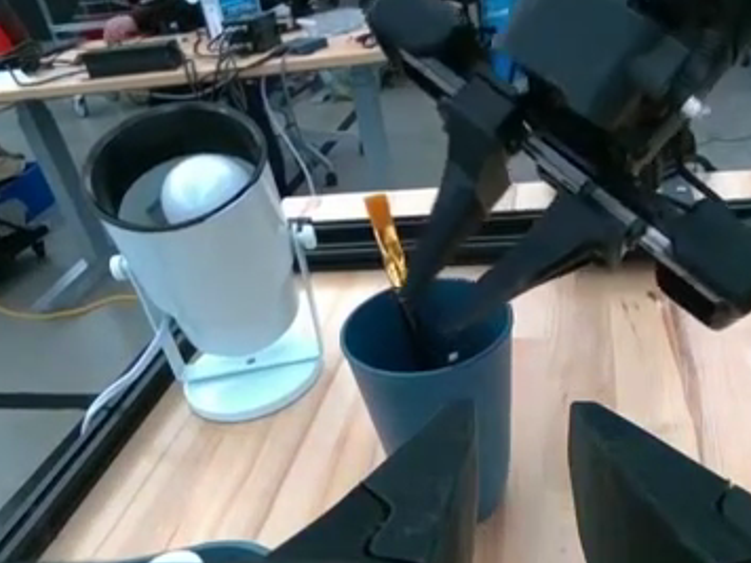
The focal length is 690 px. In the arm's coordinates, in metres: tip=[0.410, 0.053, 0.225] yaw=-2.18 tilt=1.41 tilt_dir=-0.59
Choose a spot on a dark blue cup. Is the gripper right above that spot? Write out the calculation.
Dark blue cup: at (408, 389)
Spot straight below the gripper: below the picture
Error right in the picture ~ -0.048 m
Error up in the picture ~ 0.170 m
Picture right, in the arm's axes = (cos(yaw), sin(yaw)) = (cos(-2.18), sin(-2.18)) = (-0.572, -0.820)
Picture up, in the arm's axes = (-sin(yaw), cos(yaw)) = (0.820, -0.572)
Move = error right * picture right + error up * picture up = -0.048 * (-0.572, -0.820) + 0.170 * (0.820, -0.572) = (0.167, -0.058) m
Target = tip + move = (0.410, 0.053) + (0.167, -0.058) = (0.577, -0.005) m
Length of the move = sqrt(0.167**2 + (-0.058)**2) = 0.177 m
Lined up (within 0.02 m)? 0.177 >= 0.02, so no
